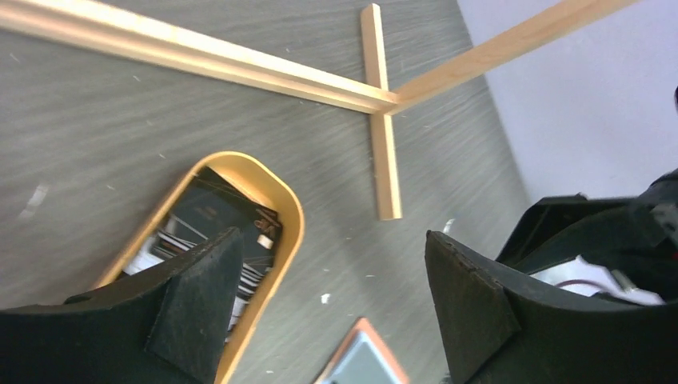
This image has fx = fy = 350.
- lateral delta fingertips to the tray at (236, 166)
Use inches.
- Left: 3.2 in
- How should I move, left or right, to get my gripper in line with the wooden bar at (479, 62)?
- Right
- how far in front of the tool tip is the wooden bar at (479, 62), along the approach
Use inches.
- 8.6 in
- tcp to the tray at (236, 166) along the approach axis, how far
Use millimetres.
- 114 mm
